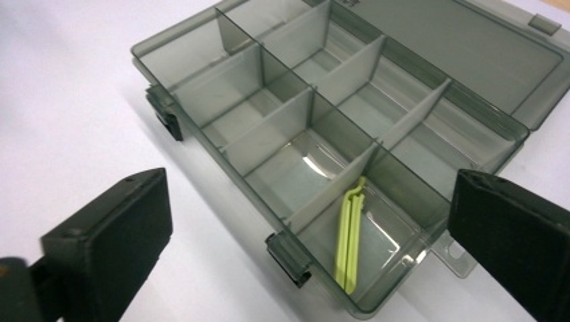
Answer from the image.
Looking at this photo, what's the depth of the point at (205, 125)?
200 mm
What's the camera depth reading for the point at (108, 126)?
202 mm
Going by depth from the camera, is the point at (117, 18) the nearer one relative to the point at (319, 85)?
nope
what depth is the point at (422, 78) at
182 mm
